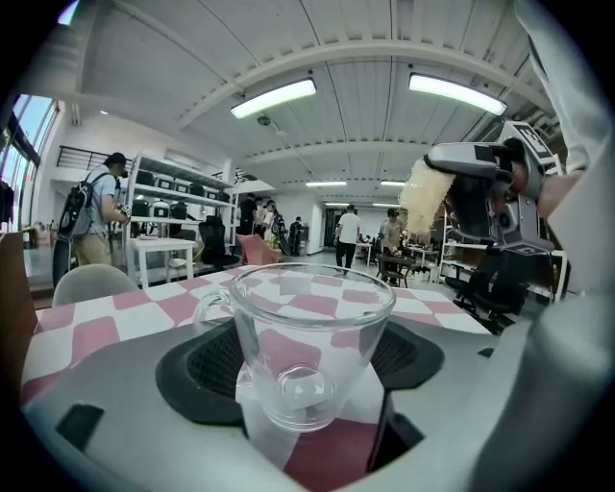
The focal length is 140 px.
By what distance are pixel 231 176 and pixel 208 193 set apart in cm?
101.7

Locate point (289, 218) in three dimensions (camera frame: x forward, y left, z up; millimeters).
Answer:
(5606, 736, 1079)

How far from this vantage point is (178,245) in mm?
1163

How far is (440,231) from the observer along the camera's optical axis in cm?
373.4

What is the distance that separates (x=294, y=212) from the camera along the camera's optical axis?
5557 mm

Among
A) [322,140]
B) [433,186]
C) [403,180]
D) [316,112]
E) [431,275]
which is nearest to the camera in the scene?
[433,186]

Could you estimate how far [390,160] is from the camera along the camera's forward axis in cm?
294.4

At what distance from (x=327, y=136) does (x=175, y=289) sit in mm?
3215

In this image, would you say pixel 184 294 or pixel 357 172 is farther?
pixel 357 172

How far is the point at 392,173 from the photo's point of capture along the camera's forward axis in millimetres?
3535

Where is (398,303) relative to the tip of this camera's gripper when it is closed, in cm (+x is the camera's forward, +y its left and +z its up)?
(15.2, -17.9, -6.6)

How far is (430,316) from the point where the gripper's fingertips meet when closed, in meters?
0.24

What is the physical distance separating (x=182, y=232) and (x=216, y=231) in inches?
42.35

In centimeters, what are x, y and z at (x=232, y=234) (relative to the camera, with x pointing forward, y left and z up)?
(315.2, 178.2, 25.9)

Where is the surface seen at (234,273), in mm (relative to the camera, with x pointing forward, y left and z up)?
(390, 213, -80)

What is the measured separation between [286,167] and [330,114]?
7.247ft

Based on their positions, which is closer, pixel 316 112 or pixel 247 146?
pixel 316 112

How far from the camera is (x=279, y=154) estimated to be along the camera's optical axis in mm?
3017

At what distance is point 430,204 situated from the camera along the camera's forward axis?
0.11 metres

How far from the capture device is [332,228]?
6076mm

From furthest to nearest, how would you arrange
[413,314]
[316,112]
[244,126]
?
[244,126] > [316,112] > [413,314]

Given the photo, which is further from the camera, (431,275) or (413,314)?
(431,275)

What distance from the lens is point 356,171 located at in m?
3.80

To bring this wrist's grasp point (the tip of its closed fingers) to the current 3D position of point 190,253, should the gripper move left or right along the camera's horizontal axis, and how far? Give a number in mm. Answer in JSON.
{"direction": "left", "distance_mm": 1262}

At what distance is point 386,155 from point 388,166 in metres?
0.58

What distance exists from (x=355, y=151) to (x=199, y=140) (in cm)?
320.5

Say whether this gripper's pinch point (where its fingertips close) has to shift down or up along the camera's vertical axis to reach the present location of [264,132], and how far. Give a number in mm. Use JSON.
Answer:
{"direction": "up", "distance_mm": 2275}
